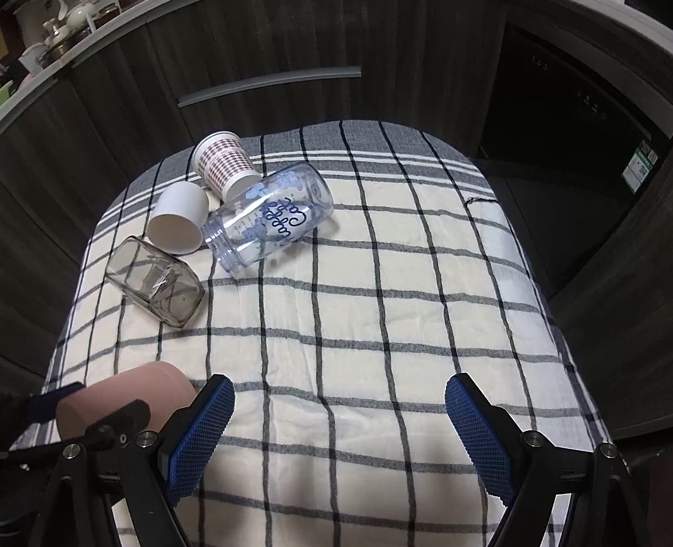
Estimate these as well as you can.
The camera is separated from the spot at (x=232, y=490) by 18 cm.
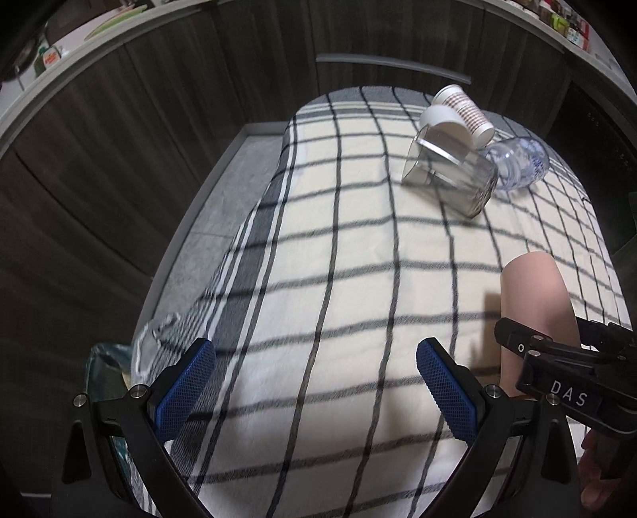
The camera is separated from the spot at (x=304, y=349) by 19 cm.
